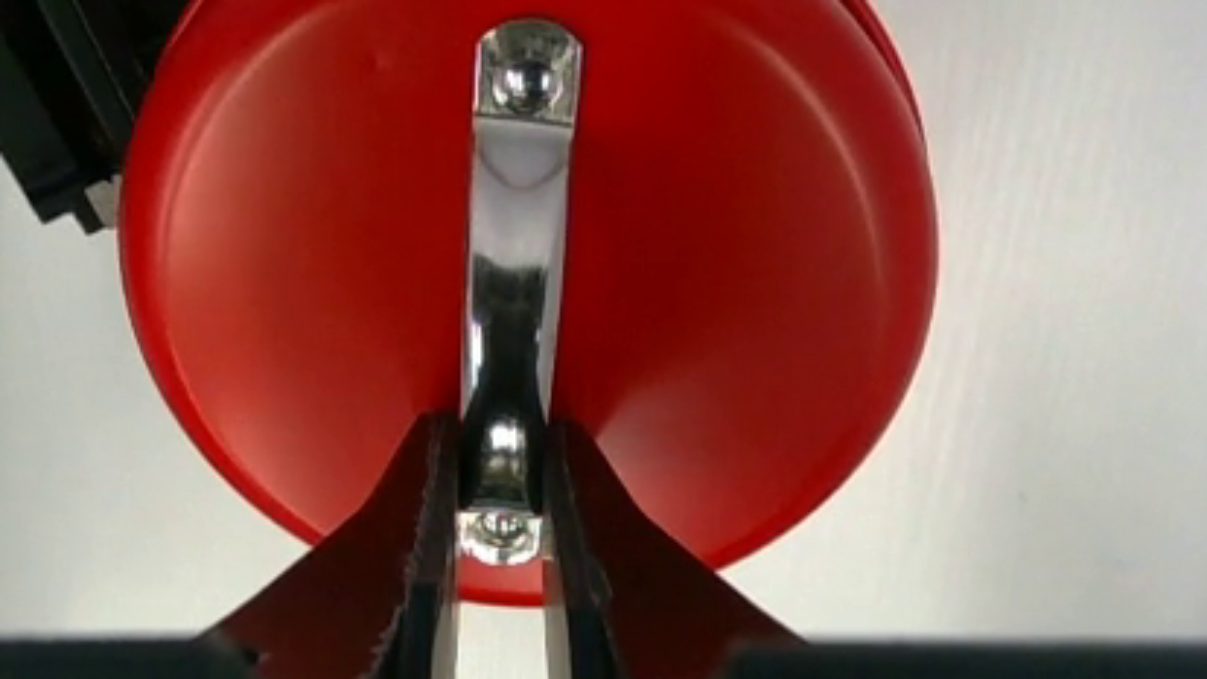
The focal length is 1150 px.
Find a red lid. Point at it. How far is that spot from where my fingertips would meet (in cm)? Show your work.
Where the fingertips would meet: pixel (502, 441), depth ≈ 14.9 cm
Red lid: pixel (753, 249), depth ≈ 13.7 cm
Forward = object depth − fingertip depth = 13.7 − 14.9 = -1.2 cm
Right of the fingertips ≈ 3.0 cm
Down from the fingertips ≈ -2.5 cm
Straight-line distance = √(forward² + right² + down²) = √((-1.2)² + 3.0² + (-2.5)²) = 4.1 cm
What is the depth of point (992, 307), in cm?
35.5
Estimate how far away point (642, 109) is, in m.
0.13
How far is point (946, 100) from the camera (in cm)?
33.7
